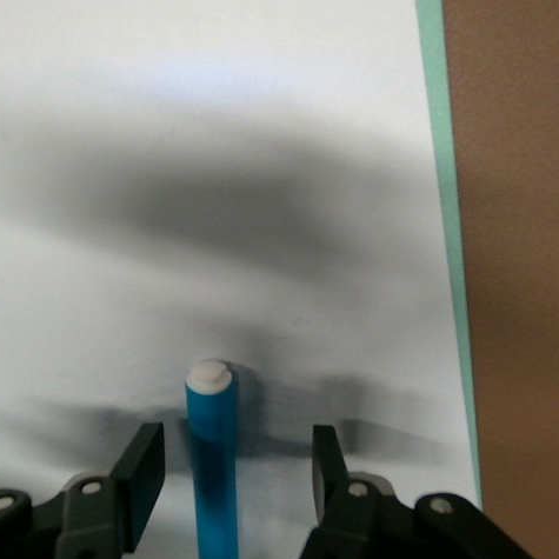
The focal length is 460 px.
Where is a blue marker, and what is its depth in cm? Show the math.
Location: (212, 387)
Edges: (194, 463), (235, 462)
Apparent size = sqrt((235 - 194)^2 + (463 - 462)^2) = 41 px
Physical size ≈ 1.4 cm
Distance = focal length * physical size / apparent size = 460 * 1.4 / 41 = 15.7 cm
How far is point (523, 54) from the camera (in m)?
0.13
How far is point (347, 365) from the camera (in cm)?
16.1
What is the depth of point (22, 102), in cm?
13.5
